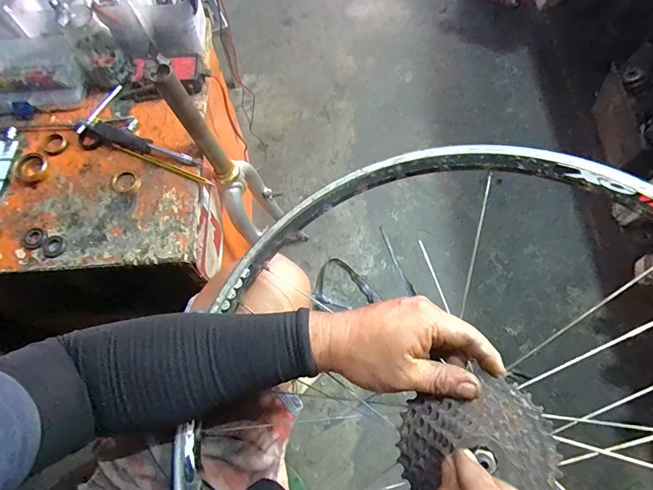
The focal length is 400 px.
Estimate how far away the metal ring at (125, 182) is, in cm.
56.6
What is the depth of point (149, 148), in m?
0.573
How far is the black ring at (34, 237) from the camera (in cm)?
53.9
